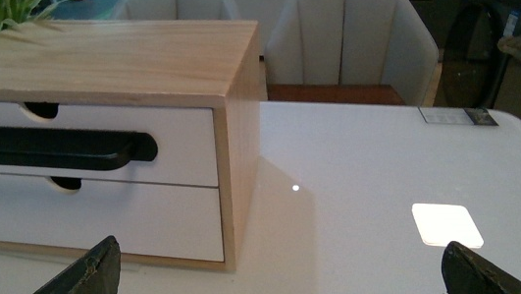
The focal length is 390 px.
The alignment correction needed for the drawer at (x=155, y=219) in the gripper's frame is 10.4 centimetres left and 18.0 centimetres down.
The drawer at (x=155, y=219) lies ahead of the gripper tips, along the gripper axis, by 24.3 centimetres.
